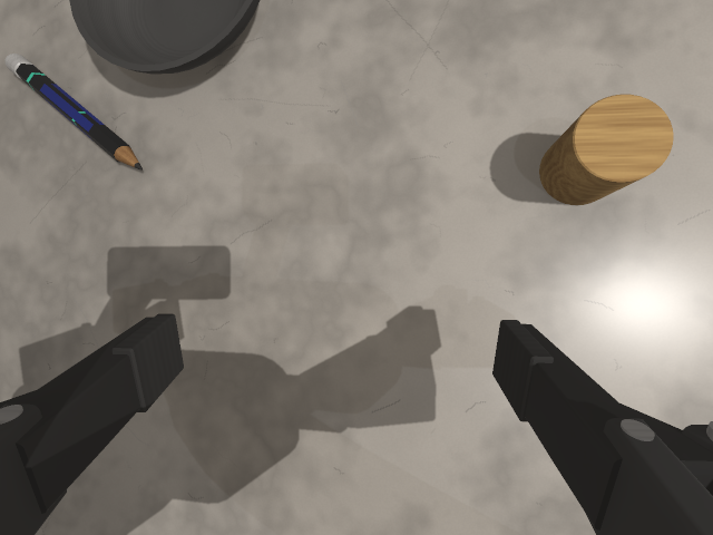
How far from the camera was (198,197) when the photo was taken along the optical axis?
171mm

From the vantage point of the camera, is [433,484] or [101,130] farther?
[101,130]

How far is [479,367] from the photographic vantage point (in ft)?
0.469

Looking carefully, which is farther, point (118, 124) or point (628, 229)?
point (118, 124)

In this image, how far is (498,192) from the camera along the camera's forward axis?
0.478 feet

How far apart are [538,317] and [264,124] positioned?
0.153 m

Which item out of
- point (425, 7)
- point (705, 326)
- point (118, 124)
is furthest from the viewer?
point (118, 124)

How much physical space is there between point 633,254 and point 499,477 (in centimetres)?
10.4

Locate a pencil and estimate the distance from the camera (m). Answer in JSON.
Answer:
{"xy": [71, 110], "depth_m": 0.175}

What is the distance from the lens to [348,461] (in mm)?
150

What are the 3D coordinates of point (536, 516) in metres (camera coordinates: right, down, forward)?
(0.072, 0.099, 0.136)

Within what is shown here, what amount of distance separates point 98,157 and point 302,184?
4.59 inches

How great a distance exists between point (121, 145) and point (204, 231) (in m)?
0.060

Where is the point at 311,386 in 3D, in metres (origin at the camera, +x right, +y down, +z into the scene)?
(-0.021, 0.054, 0.155)

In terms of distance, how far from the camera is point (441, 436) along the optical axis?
0.144 metres

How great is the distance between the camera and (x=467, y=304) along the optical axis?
5.71 inches

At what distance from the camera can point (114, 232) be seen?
17.8 cm

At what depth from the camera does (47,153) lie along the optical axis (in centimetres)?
18.9

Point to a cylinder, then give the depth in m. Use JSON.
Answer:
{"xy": [606, 149], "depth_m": 0.110}
